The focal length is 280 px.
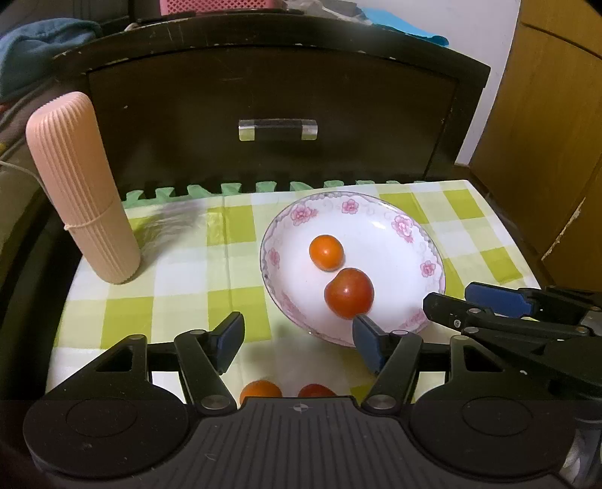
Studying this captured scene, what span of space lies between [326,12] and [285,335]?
40.5 cm

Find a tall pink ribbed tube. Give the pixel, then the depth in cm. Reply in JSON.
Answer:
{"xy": [81, 189], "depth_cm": 15.8}

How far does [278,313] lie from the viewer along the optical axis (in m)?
0.257

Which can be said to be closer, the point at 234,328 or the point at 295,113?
the point at 234,328

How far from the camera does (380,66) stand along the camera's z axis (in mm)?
260

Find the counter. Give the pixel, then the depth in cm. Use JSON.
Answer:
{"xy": [180, 271], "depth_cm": 27.2}

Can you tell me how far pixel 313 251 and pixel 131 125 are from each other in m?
0.264

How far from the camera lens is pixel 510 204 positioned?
692mm

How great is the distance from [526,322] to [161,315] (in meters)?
0.279

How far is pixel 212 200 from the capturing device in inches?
13.28

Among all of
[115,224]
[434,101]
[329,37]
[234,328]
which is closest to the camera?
[234,328]

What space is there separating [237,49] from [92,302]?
11.94 inches

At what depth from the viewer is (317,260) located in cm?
27.4

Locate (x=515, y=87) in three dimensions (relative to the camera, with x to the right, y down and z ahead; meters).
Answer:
(0.664, -0.517, 0.559)

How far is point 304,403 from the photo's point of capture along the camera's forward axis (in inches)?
2.39

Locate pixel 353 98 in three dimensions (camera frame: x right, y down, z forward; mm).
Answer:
(63, -184, 293)

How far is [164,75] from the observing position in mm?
234

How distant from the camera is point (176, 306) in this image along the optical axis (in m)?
0.247

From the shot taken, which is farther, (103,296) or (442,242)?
(442,242)
